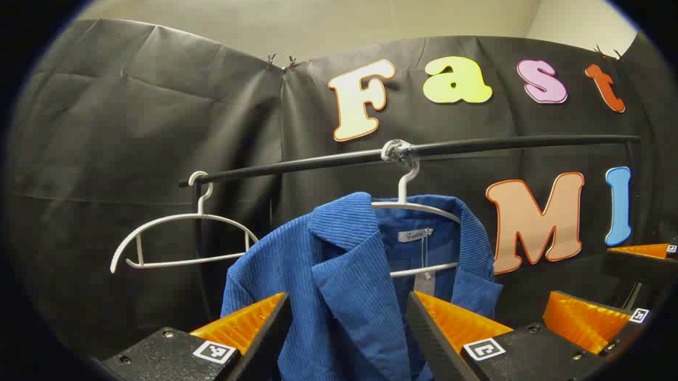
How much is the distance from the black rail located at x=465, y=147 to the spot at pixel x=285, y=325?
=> 25.1 centimeters
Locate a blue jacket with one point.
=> x=348, y=301
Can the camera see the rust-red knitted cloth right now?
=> no
